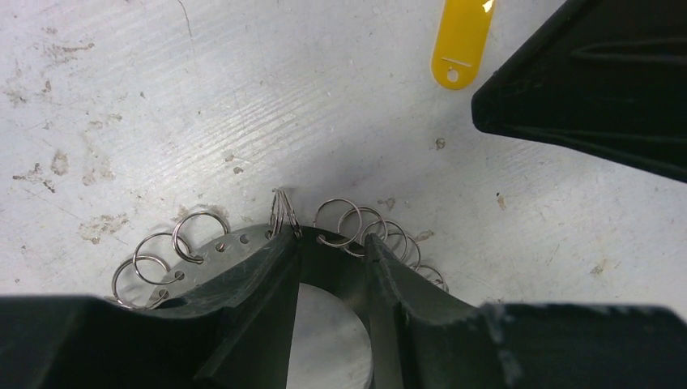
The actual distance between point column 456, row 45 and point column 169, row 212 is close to 151 mm.
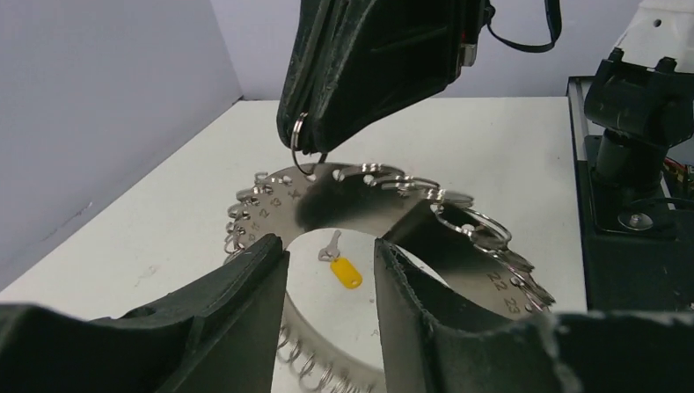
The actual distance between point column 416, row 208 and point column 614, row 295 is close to 319 mm.
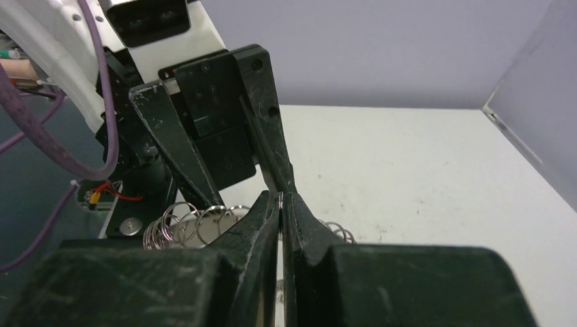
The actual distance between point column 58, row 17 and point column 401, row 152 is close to 573 mm.
